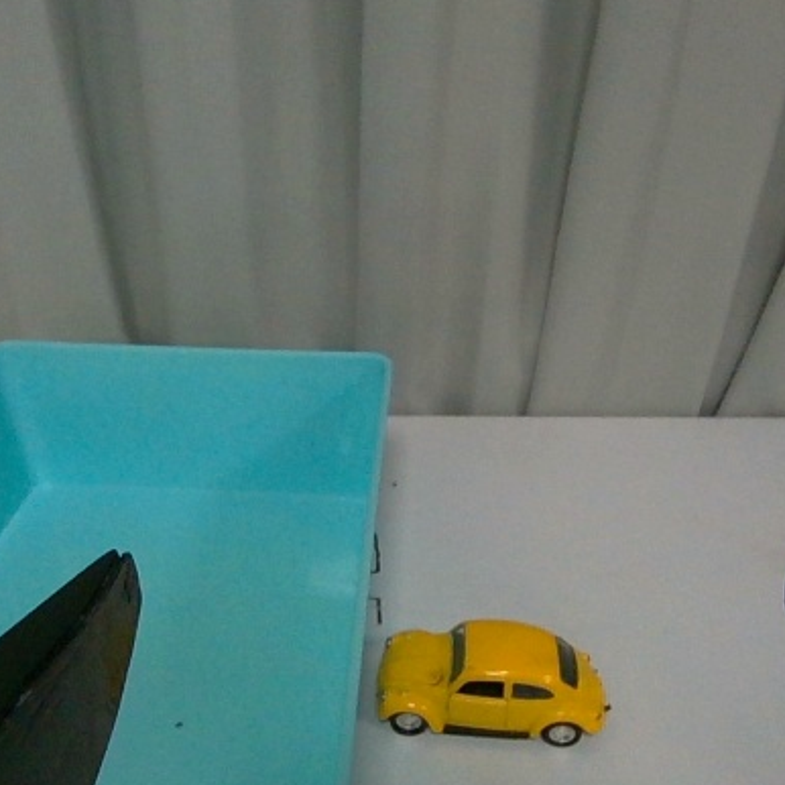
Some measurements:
which way to nudge the arm for the yellow beetle toy, left or right
Right
Is the yellow beetle toy beyond where the jaws end up after a 9.8 in advance along their pointing direction? Yes or no?
No
